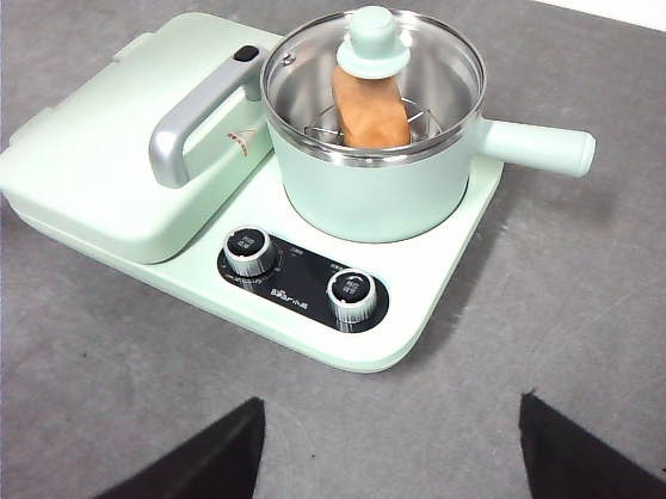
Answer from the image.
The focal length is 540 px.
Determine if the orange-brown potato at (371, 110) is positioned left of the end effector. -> yes
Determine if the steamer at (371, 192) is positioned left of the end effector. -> yes
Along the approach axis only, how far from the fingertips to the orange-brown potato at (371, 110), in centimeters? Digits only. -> 28.9
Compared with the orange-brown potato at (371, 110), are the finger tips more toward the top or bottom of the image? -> bottom
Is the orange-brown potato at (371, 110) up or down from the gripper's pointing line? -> up
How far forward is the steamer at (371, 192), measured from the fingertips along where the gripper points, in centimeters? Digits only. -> 25.3
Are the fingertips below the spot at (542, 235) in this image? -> yes
